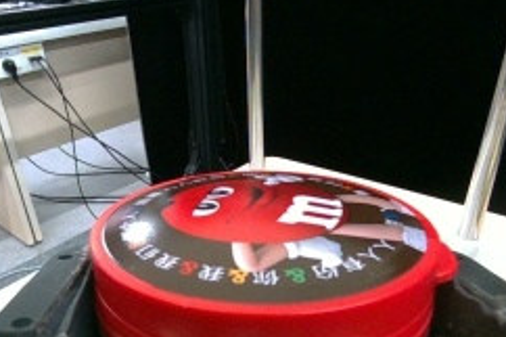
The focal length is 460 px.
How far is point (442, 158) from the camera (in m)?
0.989
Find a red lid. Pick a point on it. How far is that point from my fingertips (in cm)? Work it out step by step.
Where the fingertips would meet: at (256, 269), depth ≈ 11.4 cm
Red lid: at (270, 271), depth ≈ 7.2 cm
Ahead = object depth − fingertip depth = 7.2 − 11.4 = -4.2 cm
Right of the fingertips ≈ -0.1 cm
Down from the fingertips ≈ -0.2 cm
Total distance = √(ahead² + right² + down²) = √((-4.2)² + (-0.1)² + (-0.2)²) = 4.2 cm
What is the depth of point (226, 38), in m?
1.279
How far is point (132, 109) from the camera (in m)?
1.617
